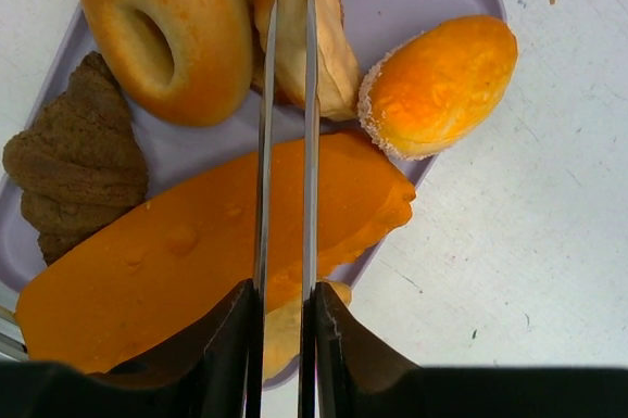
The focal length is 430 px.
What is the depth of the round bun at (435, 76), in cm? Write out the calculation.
Actual size ≈ 5.5 cm
Opposite edges: (413, 40), (469, 131)
Apparent size = √((469 - 413)² + (131 - 40)²) = 107 px
Depth = focal length × actual size / apparent size = 430 × 5.5 / 107 = 22.1 cm
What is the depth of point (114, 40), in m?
0.206
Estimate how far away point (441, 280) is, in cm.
31.8
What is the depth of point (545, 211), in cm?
31.3
